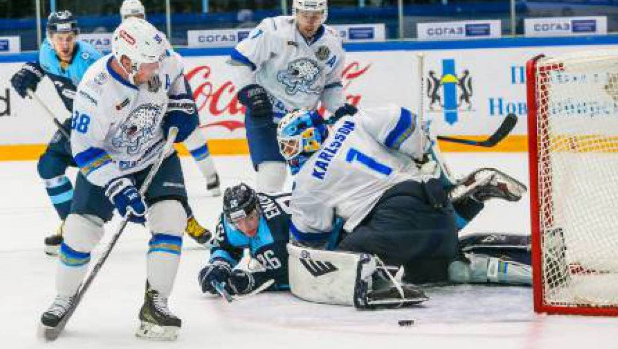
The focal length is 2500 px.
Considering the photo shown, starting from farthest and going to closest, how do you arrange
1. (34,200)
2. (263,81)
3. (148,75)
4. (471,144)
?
1. (34,200)
2. (263,81)
3. (471,144)
4. (148,75)

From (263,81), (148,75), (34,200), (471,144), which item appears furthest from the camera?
(34,200)

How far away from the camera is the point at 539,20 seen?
59.2 ft

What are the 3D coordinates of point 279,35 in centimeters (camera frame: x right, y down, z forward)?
(-14, -66, 1193)

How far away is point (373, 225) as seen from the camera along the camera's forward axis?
9048mm

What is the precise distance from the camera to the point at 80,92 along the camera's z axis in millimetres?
8275

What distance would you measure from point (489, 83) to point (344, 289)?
8403 millimetres

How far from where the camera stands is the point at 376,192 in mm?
9163

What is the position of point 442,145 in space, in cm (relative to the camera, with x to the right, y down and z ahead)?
(92, -20, 1726)

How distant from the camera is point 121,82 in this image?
8.19 meters

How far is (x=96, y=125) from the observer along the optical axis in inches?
322

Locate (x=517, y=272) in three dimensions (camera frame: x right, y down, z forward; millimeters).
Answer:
(779, 366, 9347)

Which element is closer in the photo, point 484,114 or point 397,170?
point 397,170

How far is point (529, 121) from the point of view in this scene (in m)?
8.70

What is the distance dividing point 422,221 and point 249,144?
2713 millimetres

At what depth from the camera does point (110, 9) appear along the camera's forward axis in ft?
63.9

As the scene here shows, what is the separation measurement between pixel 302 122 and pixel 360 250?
0.65 meters

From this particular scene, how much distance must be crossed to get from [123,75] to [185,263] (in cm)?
297

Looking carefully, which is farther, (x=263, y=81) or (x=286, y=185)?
(x=286, y=185)

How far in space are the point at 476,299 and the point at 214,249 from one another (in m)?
1.07

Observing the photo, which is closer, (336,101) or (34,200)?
(336,101)

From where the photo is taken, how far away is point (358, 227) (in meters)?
9.12

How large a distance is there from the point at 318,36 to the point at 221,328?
3.58 m
